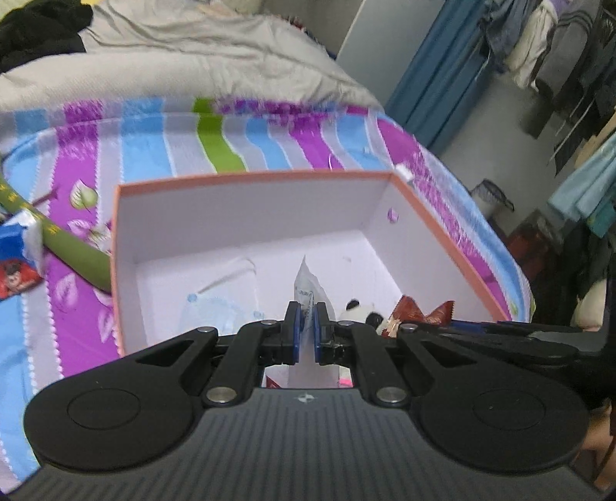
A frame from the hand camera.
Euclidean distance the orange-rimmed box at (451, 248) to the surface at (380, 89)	2.13 m
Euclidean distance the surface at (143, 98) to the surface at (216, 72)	0.17 m
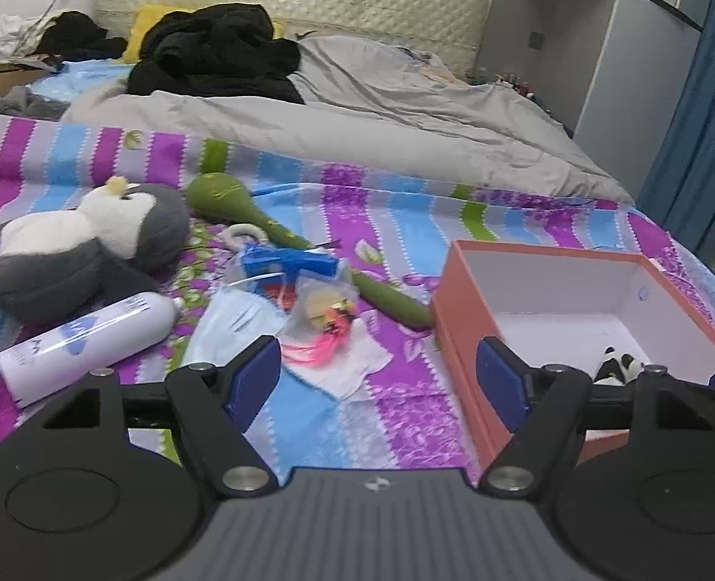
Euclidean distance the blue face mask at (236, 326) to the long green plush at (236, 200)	0.28 m
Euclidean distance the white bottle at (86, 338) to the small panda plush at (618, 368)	0.60 m
